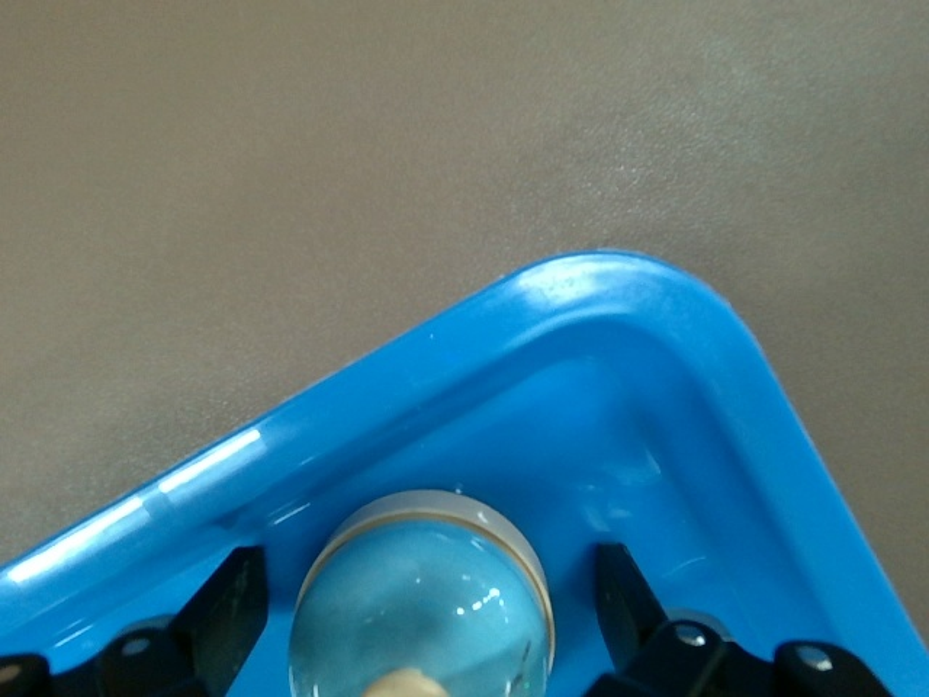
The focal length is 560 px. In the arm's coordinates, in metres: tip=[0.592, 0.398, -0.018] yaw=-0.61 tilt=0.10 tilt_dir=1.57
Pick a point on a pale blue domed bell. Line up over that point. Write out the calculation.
Pale blue domed bell: pixel (437, 567)
Spot straight below the gripper: (430, 555)
Offset right in the picture ~ 0.007 m
Offset up in the picture ~ 0.016 m (measured parallel to the ground, though from here the point appears below the landing spot)
Picture right, in the arm's axes = (cos(yaw), sin(yaw)) = (cos(-0.61), sin(-0.61)) = (0.820, -0.573)
Picture up, in the arm's axes = (-sin(yaw), cos(yaw)) = (0.573, 0.820)
Move = offset right * picture right + offset up * picture up = 0.007 * (0.820, -0.573) + 0.016 * (0.573, 0.820) = (0.015, 0.009) m
Goal = tip + move = (0.592, 0.398) + (0.015, 0.009) = (0.607, 0.407) m
Distance to move = sqrt(0.015**2 + 0.009**2) = 0.017 m
Lined up before the move (within 0.02 m)? 0.017 < 0.02, so yes
